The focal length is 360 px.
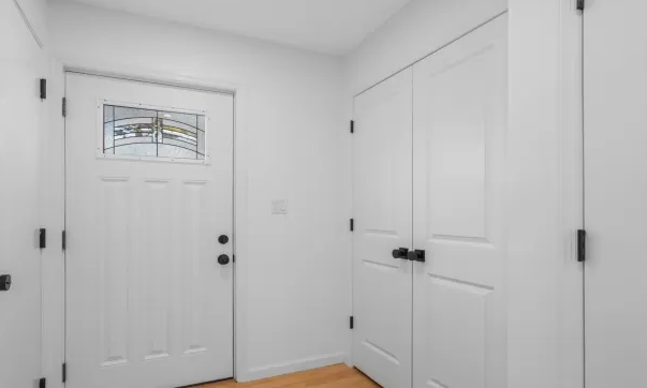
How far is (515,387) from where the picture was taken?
4.26ft

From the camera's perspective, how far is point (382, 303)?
2.45m

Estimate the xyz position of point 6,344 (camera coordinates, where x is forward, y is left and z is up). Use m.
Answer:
(1.36, 1.26, -0.60)

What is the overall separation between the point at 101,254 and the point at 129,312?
0.40 meters

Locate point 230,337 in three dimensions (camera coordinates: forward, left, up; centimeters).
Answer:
(246, 65, -100)

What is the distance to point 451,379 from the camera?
191cm

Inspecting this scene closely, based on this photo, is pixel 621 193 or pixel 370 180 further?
pixel 370 180

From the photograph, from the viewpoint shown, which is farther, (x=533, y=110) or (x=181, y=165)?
(x=181, y=165)

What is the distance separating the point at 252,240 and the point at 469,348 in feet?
4.87

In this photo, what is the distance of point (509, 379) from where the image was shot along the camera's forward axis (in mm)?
1331

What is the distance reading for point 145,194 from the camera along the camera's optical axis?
2253 mm

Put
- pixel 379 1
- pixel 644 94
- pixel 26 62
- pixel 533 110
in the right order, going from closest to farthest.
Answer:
pixel 644 94 → pixel 533 110 → pixel 26 62 → pixel 379 1

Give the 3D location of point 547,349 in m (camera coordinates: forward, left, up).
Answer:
(1.21, -0.73, -0.51)

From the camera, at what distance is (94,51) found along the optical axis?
2126 millimetres

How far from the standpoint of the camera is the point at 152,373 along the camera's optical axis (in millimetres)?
2233

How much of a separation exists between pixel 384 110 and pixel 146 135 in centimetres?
156

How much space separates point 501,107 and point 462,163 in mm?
313

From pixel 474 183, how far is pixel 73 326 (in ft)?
7.81

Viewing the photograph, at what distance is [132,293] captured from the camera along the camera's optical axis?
7.20 ft

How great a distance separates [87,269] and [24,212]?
0.62m

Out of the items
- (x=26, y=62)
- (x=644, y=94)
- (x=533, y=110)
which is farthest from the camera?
(x=26, y=62)

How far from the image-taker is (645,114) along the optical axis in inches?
40.8

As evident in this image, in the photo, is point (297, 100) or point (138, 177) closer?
point (138, 177)
